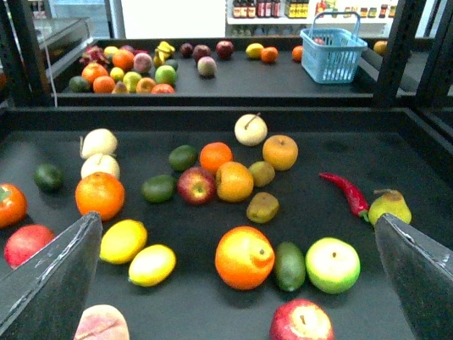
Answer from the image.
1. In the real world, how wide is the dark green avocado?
50mm.
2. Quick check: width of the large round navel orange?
92mm.
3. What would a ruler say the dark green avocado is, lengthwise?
79mm.
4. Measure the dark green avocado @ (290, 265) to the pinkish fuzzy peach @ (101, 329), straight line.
289mm.
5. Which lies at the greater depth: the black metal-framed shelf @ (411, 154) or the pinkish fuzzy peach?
The black metal-framed shelf.
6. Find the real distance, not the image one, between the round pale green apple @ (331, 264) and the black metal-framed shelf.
525mm.
